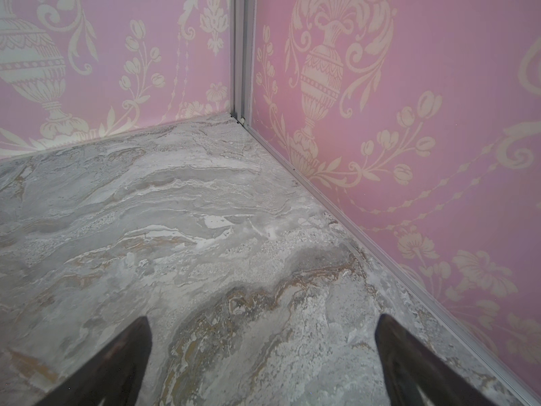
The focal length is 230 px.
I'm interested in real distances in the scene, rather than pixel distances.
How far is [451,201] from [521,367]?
0.557 ft

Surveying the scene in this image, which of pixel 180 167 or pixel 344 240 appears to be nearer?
pixel 344 240

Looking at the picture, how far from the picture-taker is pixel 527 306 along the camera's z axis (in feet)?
0.741

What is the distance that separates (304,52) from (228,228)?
27.0 cm

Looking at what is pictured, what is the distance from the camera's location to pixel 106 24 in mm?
318

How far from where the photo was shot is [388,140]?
0.283 metres

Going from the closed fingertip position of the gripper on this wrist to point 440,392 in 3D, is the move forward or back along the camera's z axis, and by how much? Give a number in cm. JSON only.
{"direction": "back", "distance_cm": 3.1}

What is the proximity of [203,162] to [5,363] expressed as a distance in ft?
0.908

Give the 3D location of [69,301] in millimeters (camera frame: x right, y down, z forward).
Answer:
(-183, 84, 202)

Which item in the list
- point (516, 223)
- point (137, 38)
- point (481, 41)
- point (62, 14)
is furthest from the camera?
point (137, 38)

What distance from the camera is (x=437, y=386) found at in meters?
0.066

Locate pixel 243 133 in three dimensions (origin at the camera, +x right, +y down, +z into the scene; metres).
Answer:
(-0.052, -0.125, 0.429)

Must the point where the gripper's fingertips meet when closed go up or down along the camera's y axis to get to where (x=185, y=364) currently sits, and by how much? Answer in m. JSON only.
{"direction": "down", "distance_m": 0.074}

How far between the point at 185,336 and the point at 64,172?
0.288 metres

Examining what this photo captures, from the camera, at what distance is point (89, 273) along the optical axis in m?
0.221

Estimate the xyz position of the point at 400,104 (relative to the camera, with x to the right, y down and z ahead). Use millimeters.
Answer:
(145, -103, 259)

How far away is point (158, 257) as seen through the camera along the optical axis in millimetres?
242

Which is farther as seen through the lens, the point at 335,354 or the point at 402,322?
the point at 402,322

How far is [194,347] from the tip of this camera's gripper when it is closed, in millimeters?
131

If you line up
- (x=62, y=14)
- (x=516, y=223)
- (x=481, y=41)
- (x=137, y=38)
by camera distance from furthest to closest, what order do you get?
(x=137, y=38) > (x=62, y=14) > (x=516, y=223) > (x=481, y=41)

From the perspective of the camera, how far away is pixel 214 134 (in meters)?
0.417

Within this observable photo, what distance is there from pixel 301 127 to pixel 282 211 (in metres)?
0.169

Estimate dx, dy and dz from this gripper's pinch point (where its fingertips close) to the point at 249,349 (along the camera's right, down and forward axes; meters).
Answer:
(-0.014, 0.069, 0.101)

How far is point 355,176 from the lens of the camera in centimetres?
33.9

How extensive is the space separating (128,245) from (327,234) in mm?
232

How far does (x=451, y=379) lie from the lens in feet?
0.215
